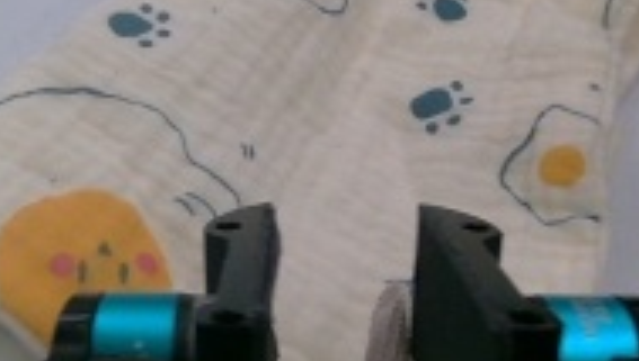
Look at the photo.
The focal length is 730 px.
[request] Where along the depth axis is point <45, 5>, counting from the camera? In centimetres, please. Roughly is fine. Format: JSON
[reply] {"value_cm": 22}
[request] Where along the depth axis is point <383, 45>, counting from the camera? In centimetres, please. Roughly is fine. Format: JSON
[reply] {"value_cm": 21}
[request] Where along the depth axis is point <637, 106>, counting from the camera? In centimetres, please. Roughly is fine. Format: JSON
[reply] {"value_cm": 22}
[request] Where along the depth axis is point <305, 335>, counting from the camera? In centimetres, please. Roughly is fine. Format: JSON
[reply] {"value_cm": 14}
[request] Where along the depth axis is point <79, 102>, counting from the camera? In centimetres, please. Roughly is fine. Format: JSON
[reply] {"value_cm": 16}
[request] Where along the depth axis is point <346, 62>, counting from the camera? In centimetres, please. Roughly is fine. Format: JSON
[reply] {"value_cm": 20}
